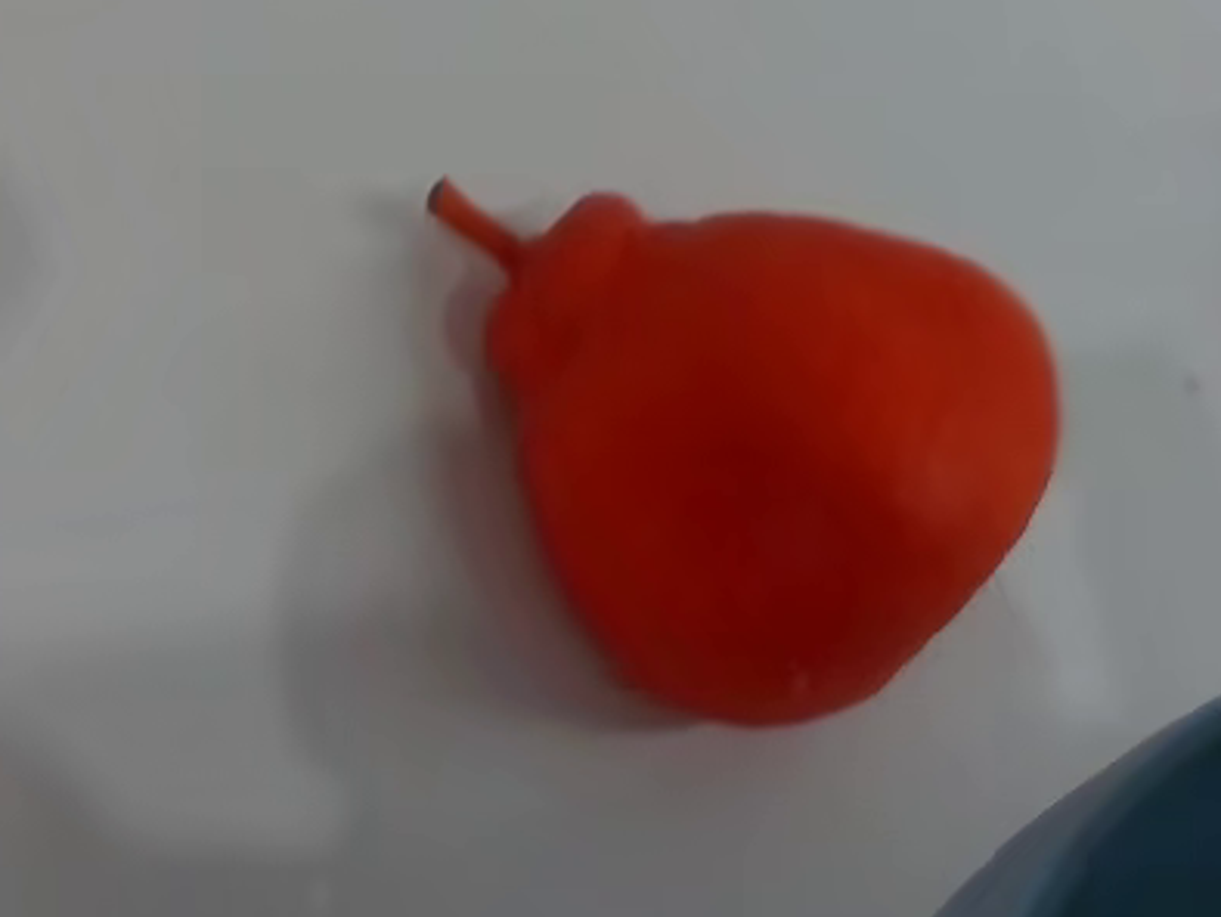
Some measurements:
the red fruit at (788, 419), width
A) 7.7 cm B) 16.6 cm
A) 7.7 cm

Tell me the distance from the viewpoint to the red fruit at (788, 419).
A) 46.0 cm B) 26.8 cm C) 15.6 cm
B) 26.8 cm

